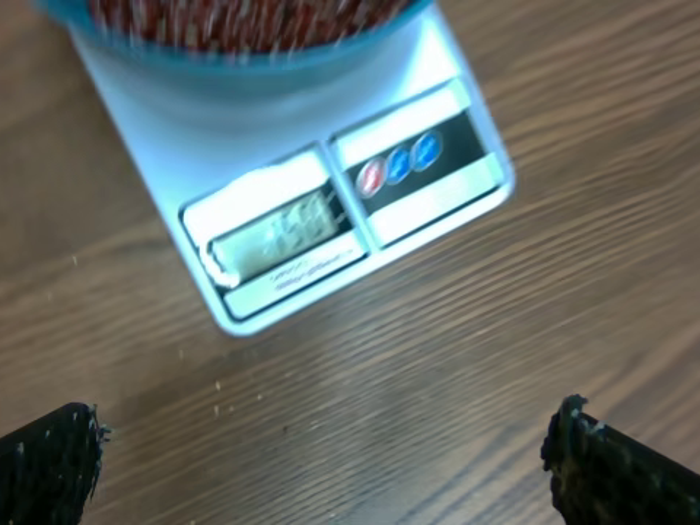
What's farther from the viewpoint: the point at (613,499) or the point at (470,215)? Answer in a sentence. My answer is the point at (470,215).
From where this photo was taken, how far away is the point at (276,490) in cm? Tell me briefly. Maybe 21.8 centimeters.
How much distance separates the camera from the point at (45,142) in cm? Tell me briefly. Somewhere near 21.7 centimeters.
